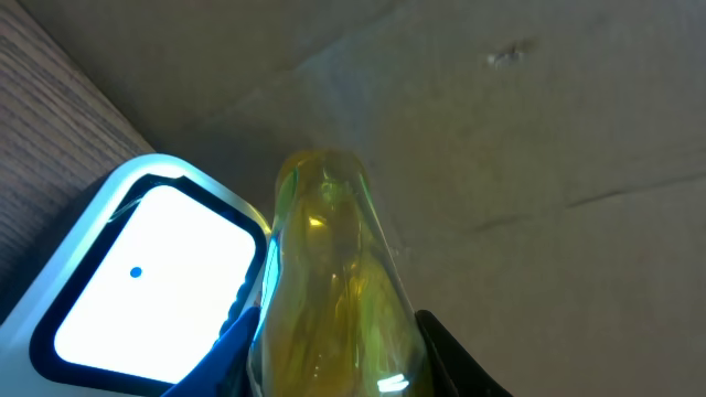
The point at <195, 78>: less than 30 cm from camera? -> yes
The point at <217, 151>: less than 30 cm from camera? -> yes
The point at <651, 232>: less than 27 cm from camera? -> yes
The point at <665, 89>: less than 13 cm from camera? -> no
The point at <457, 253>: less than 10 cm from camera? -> no
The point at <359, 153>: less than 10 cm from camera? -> no
